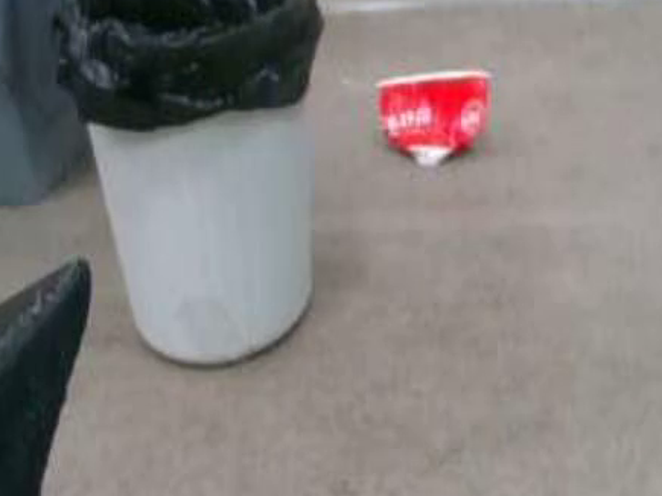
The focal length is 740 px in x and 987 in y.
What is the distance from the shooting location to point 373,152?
1060 mm

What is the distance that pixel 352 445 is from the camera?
24.49 inches

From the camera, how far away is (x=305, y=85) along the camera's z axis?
68.1cm

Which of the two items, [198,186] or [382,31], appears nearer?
[198,186]

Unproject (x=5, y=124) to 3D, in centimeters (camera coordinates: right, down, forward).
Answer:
(-43.0, -12.2, 98.0)

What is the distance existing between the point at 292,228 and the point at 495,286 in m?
0.22

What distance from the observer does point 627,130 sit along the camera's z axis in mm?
1051

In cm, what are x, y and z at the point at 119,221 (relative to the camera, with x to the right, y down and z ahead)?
(-19.6, -1.8, 69.1)

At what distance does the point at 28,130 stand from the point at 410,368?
591mm

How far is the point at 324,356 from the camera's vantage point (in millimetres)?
712

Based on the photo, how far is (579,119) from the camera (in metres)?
1.09

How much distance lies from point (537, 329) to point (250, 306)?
27.7 cm

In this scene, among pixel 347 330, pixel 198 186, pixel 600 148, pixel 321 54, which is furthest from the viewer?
pixel 321 54

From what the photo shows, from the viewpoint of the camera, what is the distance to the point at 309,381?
27.00 inches

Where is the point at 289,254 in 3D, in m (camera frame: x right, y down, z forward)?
(-0.039, 0.006, 0.720)

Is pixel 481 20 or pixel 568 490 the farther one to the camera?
pixel 481 20

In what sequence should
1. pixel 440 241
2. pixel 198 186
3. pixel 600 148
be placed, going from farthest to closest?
pixel 600 148, pixel 440 241, pixel 198 186

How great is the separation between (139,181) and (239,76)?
0.386ft

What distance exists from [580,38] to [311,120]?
1.761 feet

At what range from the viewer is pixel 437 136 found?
3.354 feet

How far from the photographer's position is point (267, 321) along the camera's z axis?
71.4 cm

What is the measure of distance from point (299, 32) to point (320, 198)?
1.072ft

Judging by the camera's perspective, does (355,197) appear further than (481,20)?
No
